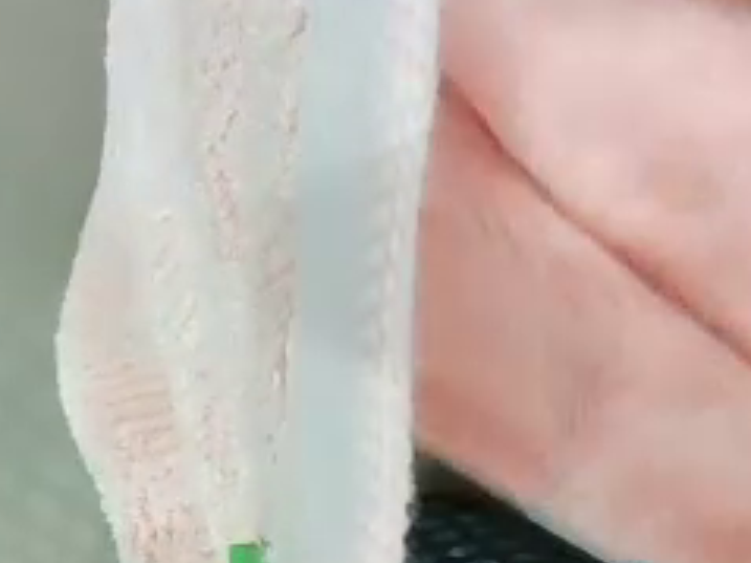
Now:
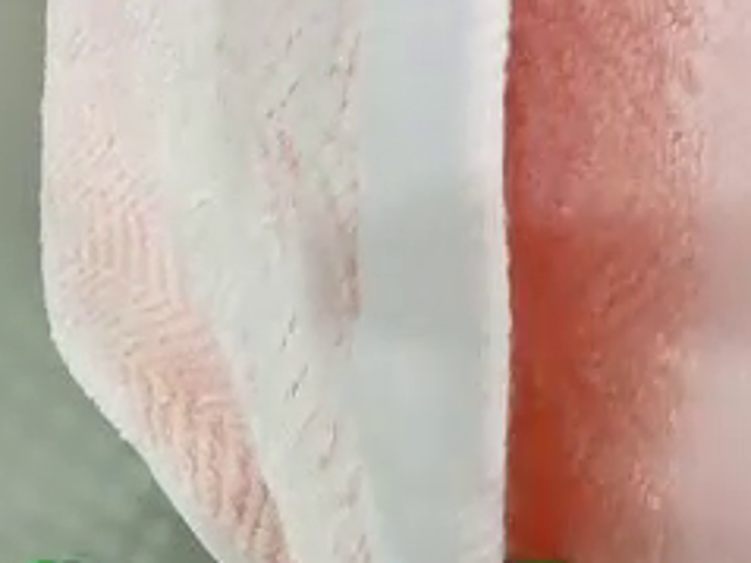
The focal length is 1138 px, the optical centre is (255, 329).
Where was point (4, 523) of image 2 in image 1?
[15, 532]
